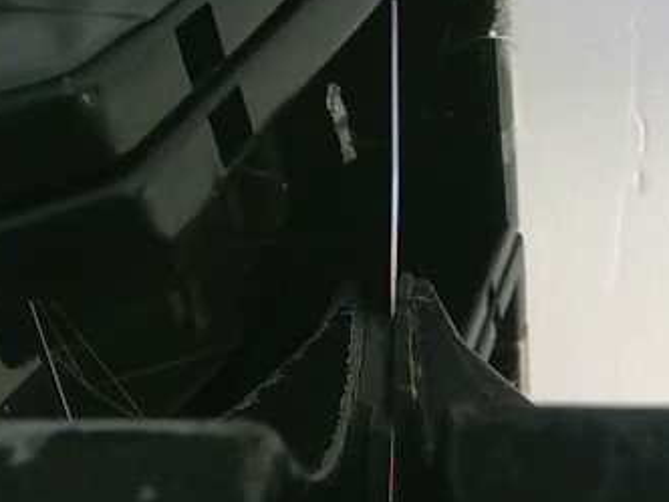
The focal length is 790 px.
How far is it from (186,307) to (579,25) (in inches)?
8.69

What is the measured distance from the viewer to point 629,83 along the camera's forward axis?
32.4 centimetres

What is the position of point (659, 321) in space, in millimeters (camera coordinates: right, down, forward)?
(146, 32, 344)

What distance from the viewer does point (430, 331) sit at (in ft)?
0.383

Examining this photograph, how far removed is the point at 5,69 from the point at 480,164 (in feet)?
0.526

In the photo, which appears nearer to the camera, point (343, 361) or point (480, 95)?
point (343, 361)

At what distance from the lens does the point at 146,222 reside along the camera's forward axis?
0.077m

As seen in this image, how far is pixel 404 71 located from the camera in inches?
8.04

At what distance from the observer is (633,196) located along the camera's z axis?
1.101 ft

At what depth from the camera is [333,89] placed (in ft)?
0.718

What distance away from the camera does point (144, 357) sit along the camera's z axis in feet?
0.610

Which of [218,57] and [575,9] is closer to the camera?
[218,57]

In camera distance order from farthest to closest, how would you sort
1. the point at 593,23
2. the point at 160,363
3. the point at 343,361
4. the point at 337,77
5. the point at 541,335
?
the point at 541,335
the point at 593,23
the point at 337,77
the point at 160,363
the point at 343,361

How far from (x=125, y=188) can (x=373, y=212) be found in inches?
6.43

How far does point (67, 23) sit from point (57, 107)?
0.49 inches

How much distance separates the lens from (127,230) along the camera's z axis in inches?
3.02

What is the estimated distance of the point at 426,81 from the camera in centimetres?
20.4

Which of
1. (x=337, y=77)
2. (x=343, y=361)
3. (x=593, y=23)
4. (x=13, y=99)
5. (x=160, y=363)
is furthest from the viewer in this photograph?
(x=593, y=23)

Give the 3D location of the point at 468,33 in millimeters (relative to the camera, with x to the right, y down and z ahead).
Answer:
(33, -54, 190)

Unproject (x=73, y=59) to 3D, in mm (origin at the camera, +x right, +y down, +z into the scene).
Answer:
(-23, -17, 72)

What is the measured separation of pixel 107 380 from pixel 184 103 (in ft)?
0.350

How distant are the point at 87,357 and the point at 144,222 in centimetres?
9.9

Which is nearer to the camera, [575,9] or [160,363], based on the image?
[160,363]
